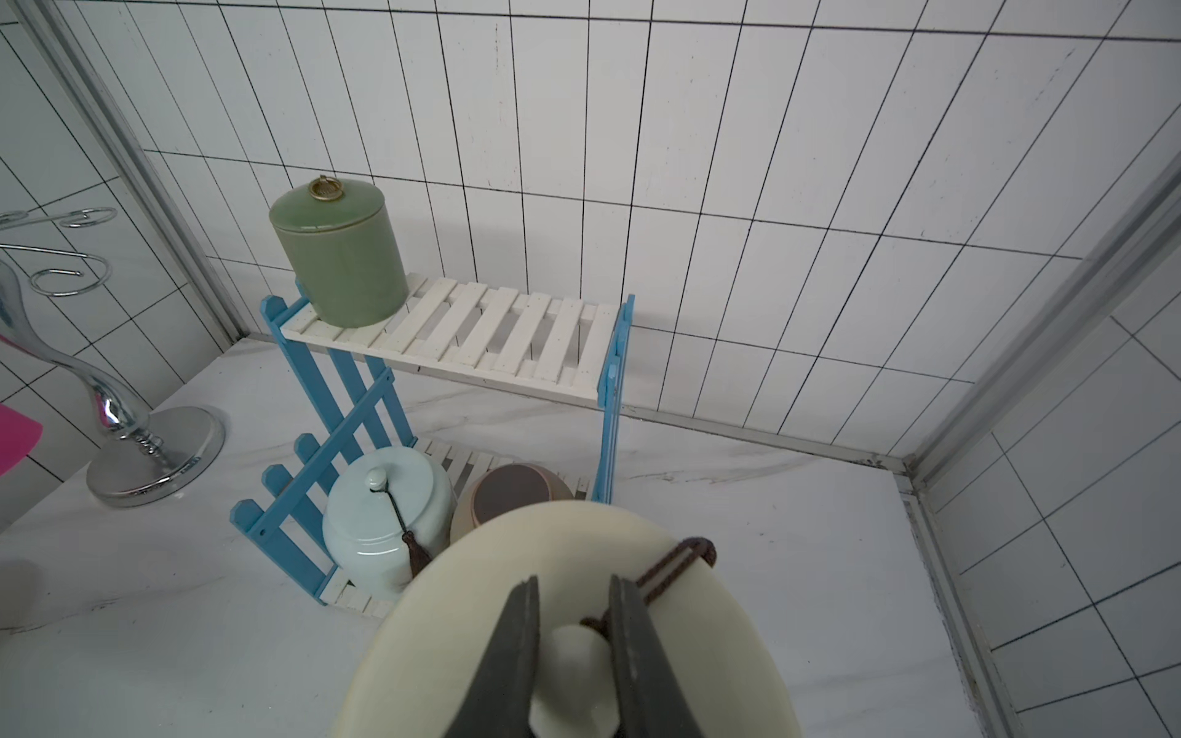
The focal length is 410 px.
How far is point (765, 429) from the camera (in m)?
0.644
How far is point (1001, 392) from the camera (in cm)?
47.5
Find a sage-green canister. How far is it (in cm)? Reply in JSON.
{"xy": [339, 256], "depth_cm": 30.4}
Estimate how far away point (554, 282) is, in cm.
58.0
